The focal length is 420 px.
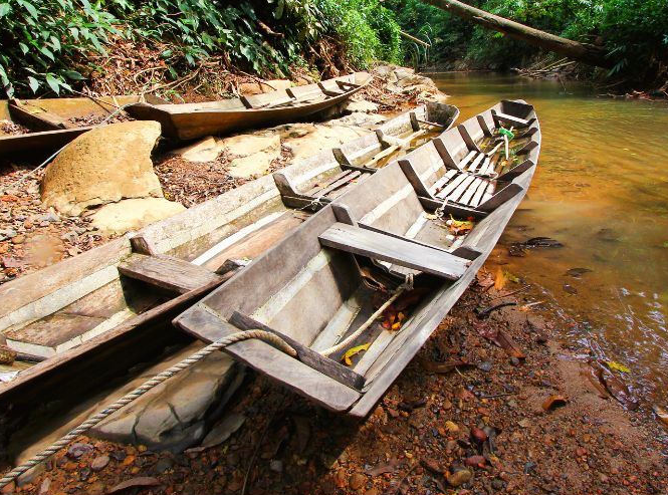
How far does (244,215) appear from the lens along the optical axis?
132 inches

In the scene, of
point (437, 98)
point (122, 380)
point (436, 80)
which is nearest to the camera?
point (122, 380)

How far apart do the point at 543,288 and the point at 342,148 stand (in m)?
2.66

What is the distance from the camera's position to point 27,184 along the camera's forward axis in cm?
365

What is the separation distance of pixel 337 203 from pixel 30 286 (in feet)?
5.33

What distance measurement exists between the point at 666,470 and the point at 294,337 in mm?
1568

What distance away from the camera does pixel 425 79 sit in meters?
11.5

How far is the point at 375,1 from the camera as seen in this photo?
12553 millimetres

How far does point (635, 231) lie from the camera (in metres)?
3.25

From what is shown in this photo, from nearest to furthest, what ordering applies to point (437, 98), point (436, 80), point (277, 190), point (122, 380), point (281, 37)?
point (122, 380) < point (277, 190) < point (281, 37) < point (437, 98) < point (436, 80)

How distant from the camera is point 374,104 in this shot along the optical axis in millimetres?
8454

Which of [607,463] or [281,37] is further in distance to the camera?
[281,37]

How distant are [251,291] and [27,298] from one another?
3.55 feet

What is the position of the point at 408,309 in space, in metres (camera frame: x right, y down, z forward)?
(0.43, 0.34, 2.42)

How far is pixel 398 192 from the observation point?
137 inches

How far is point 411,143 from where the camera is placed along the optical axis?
6.41m

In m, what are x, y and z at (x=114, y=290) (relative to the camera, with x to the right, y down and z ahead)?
(-1.21, 0.22, 2.42)

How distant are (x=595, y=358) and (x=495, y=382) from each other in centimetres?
55

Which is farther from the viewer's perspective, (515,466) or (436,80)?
(436,80)

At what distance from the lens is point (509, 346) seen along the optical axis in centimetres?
222

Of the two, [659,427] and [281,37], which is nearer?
[659,427]

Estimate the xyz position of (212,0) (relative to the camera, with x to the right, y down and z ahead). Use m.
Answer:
(-1.96, -4.03, 6.57)

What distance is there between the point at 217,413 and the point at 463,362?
1.19 metres
